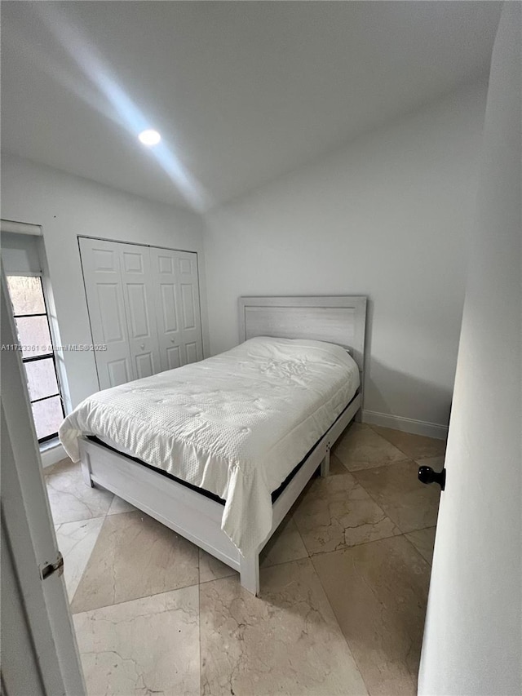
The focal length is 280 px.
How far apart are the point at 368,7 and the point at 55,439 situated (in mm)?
3546

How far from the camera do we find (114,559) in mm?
1495

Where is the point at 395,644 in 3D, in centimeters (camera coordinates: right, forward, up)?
(53, 111, -117)

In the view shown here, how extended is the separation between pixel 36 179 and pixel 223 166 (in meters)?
1.46

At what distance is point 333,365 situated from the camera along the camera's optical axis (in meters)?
2.45

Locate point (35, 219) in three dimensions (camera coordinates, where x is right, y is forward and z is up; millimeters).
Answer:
(-1681, 2098, 955)

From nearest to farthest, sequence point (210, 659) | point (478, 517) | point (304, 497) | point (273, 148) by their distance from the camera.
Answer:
point (478, 517) → point (210, 659) → point (304, 497) → point (273, 148)

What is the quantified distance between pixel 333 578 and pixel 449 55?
3.08 meters

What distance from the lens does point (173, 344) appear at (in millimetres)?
3361

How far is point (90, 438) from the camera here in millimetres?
1853

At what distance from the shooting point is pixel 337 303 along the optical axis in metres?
2.80

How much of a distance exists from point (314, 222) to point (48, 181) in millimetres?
2268

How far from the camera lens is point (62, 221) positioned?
2260mm

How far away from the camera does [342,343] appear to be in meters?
2.84

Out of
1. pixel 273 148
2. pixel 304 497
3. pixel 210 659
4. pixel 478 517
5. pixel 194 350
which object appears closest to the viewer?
pixel 478 517

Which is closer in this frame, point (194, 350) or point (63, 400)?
point (63, 400)

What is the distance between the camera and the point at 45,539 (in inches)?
18.6

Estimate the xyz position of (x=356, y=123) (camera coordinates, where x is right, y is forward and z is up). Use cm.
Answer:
(77, 228, 182)

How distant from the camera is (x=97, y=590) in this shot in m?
1.35

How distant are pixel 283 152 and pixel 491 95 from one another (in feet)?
6.61

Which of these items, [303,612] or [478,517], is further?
[303,612]

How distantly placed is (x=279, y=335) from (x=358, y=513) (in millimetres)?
1909

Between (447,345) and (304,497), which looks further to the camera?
(447,345)
